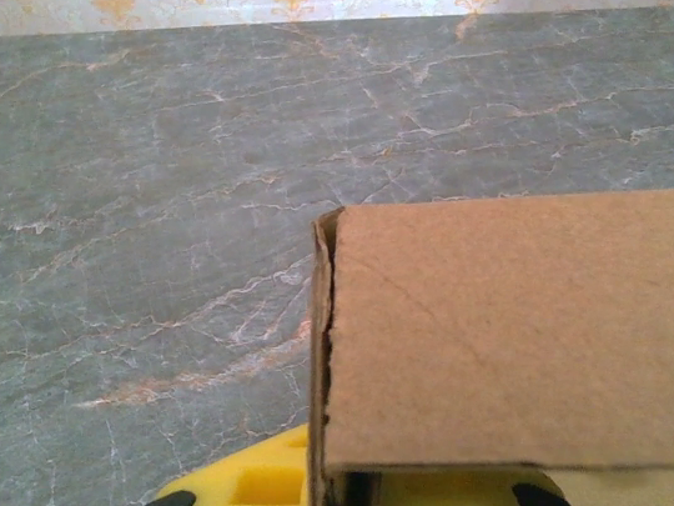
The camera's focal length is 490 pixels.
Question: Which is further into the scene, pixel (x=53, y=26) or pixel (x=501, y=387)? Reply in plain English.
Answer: Pixel (x=53, y=26), I'd say.

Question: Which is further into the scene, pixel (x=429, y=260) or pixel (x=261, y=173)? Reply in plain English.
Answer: Pixel (x=261, y=173), I'd say.

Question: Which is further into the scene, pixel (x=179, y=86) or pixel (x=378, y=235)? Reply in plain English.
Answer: Pixel (x=179, y=86), I'd say.

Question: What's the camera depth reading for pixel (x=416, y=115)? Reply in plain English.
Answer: Around 30.3 cm.

